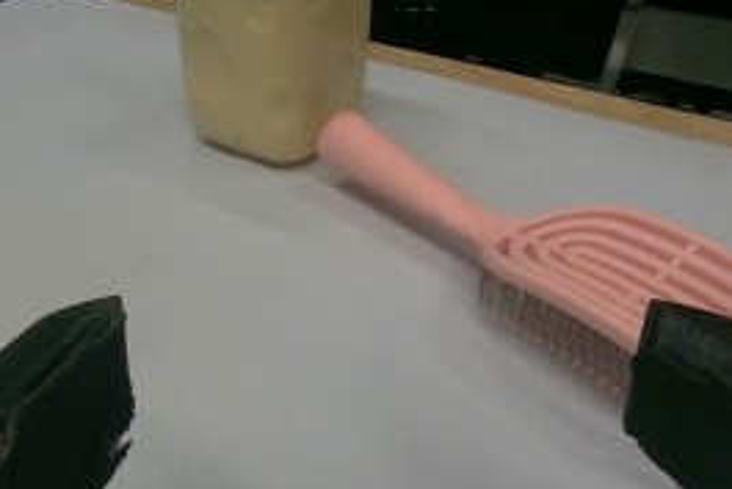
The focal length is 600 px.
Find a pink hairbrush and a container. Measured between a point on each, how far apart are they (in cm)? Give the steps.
Pink hairbrush: pixel (578, 263), depth ≈ 21.9 cm
Container: pixel (274, 20), depth ≈ 27.5 cm
Offset across the image ≈ 16.2 cm
Depth offset = 27.5 - 21.9 = 5.6 cm
Distance = √(offset across the image² + depth offset²) = √(16.2² + 5.6²) = 17.1 cm
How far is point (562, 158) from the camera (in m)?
0.346
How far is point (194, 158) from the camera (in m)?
0.339
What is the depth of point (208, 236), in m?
0.282
